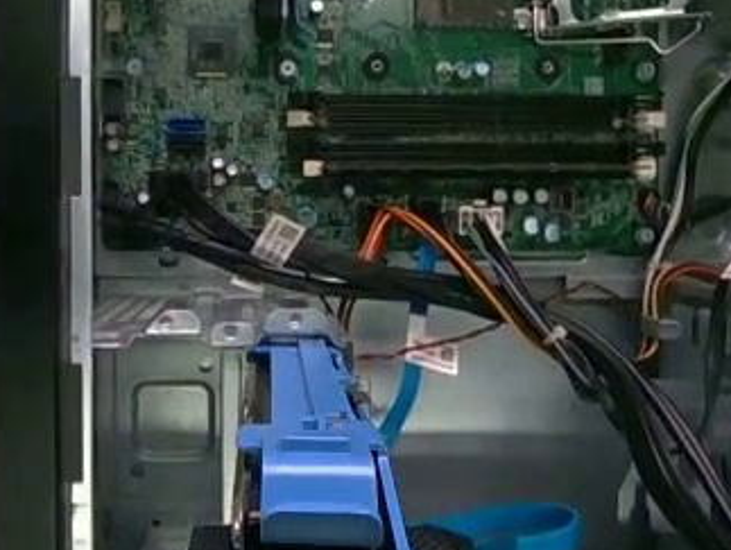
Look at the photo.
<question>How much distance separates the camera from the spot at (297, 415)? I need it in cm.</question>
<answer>16.8 cm</answer>
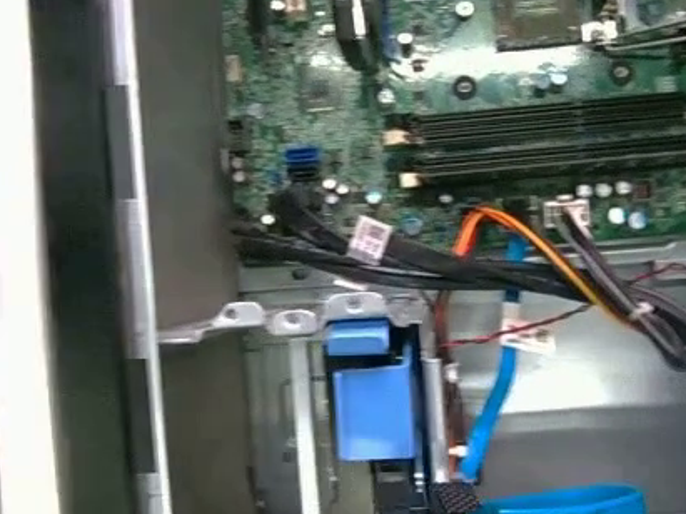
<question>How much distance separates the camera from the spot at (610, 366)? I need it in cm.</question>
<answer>32.8 cm</answer>
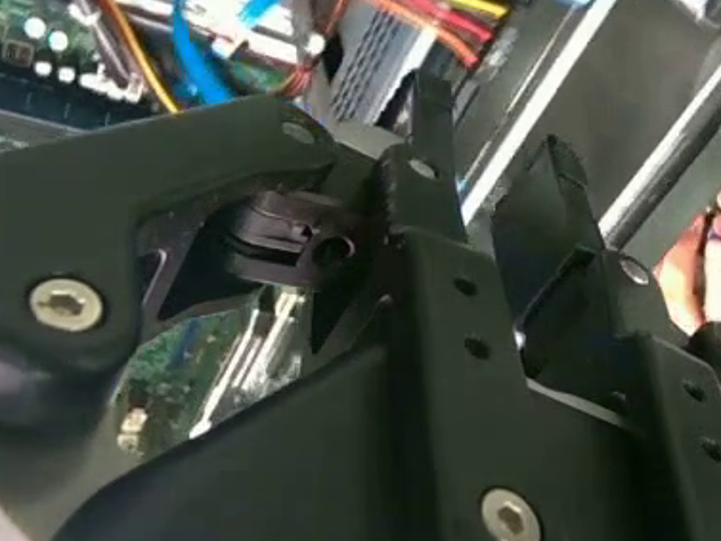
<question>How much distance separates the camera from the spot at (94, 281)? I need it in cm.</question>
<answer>7.3 cm</answer>
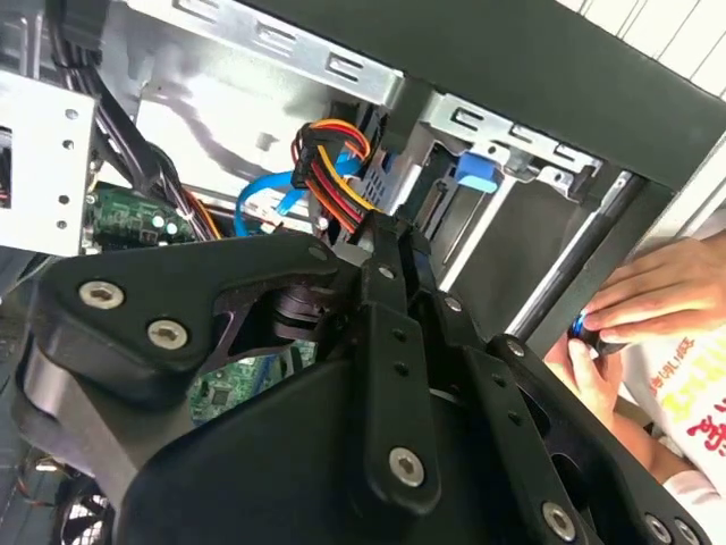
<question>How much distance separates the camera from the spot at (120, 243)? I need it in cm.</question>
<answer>31.0 cm</answer>
